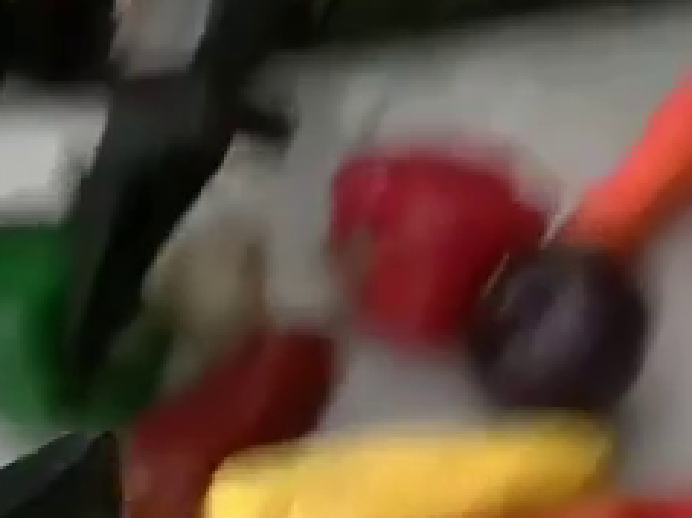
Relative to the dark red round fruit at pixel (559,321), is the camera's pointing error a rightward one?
no
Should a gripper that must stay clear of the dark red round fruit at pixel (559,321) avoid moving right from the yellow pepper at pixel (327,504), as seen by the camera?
yes
